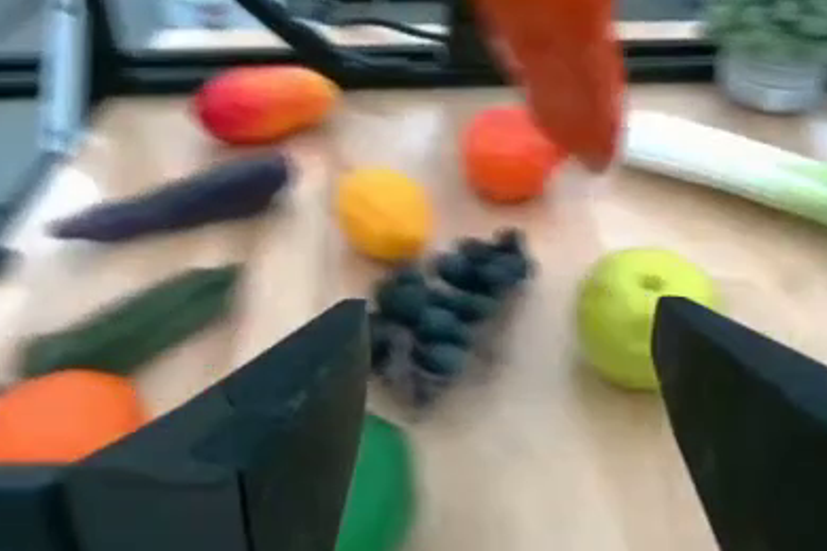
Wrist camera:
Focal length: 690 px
Question: Advance the TCP 0.5 m along its approach direction: would it remain short of the apple?
Answer: no

Question: In order to align with the apple, should the arm translate left or right?
Answer: right

